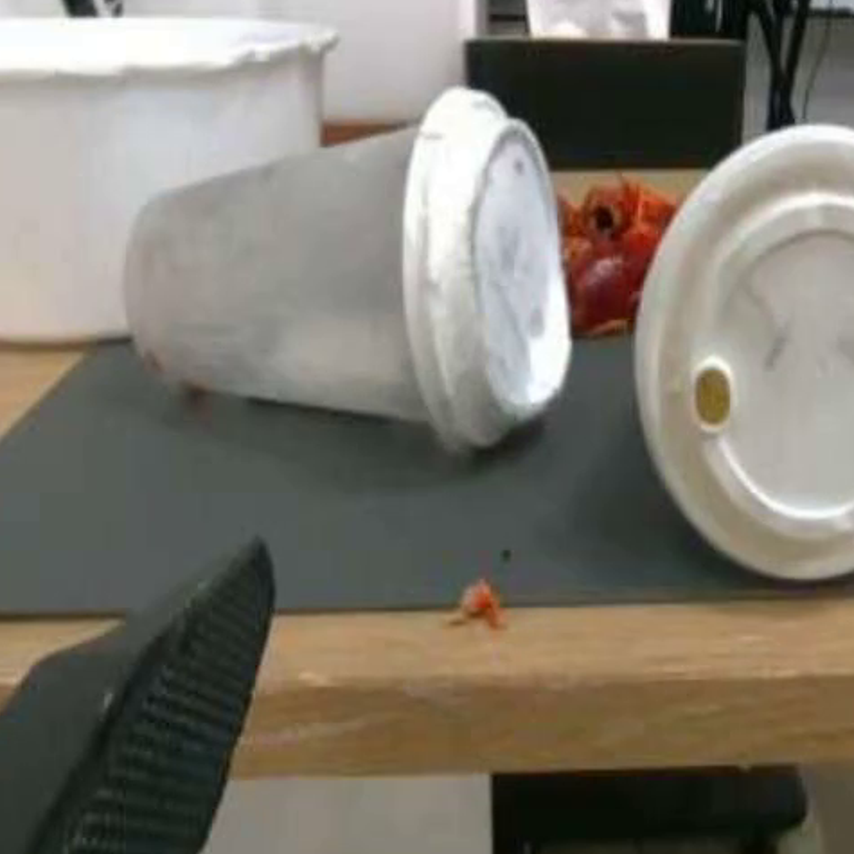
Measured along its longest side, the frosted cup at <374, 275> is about 15.3 centimetres.
